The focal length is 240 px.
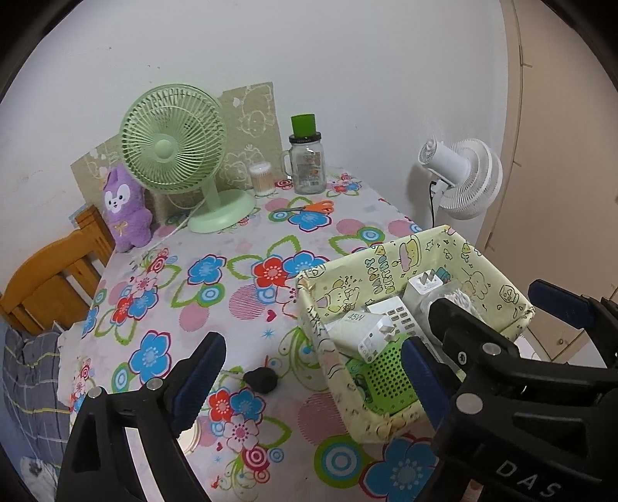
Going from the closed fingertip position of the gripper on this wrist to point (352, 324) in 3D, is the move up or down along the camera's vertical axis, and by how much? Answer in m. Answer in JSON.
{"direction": "down", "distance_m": 0.021}

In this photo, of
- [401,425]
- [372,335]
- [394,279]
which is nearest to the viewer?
[401,425]

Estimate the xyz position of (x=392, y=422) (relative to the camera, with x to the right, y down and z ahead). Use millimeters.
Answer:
(49, 93, 118)

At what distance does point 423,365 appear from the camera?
82 mm

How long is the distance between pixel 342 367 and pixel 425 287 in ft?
0.498

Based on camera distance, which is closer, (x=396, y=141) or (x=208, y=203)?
(x=208, y=203)

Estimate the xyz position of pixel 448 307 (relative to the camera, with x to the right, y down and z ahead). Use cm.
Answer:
(6.1, 1.6, 9.2)

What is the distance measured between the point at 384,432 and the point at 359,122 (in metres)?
0.722

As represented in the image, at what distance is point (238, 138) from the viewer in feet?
1.725

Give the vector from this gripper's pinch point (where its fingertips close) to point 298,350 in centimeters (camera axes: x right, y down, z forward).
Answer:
(-1.6, 6.1, 14.0)

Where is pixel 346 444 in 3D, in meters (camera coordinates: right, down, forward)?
(0.034, 0.171, 0.185)

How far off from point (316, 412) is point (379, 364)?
0.082m

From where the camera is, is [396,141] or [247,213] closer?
[247,213]

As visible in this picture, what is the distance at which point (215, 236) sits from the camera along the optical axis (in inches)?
18.26

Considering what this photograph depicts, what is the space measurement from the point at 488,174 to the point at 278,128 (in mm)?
608

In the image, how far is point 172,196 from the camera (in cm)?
54.8

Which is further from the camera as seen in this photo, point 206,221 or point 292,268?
point 206,221

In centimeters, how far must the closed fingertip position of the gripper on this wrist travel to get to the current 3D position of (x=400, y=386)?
12.8

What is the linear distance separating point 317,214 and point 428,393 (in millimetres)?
439

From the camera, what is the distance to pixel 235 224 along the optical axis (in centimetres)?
48.6

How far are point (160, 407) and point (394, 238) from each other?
406 millimetres

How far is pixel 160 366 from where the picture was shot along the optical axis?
26.0cm

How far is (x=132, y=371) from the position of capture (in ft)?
0.828

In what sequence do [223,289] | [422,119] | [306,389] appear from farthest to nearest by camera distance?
[422,119], [223,289], [306,389]

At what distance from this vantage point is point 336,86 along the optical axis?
0.501m

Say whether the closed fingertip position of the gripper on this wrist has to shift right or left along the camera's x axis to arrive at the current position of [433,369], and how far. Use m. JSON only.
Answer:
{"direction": "right", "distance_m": 0.047}

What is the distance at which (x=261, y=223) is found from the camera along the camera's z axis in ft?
1.569
